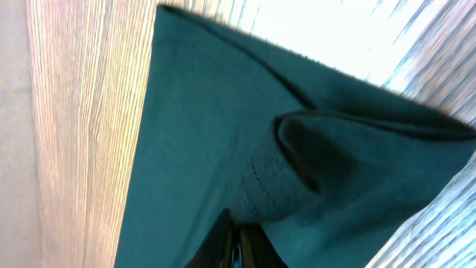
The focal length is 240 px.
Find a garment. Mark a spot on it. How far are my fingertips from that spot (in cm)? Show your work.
Where the fingertips would meet: at (235, 221), depth: about 9.5 cm
Garment: at (358, 161), depth: about 13.3 cm
Ahead = object depth - fingertip depth = 13.3 - 9.5 = 3.8 cm
Right of the fingertips: about 6.8 cm
Down from the fingertips: about -1.9 cm
Distance = sqrt(ahead^2 + right^2 + down^2) = sqrt(3.8^2 + 6.8^2 + (-1.9)^2) = 8.0 cm
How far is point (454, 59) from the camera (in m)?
0.108
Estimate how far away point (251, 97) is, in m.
0.164
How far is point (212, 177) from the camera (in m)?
0.200
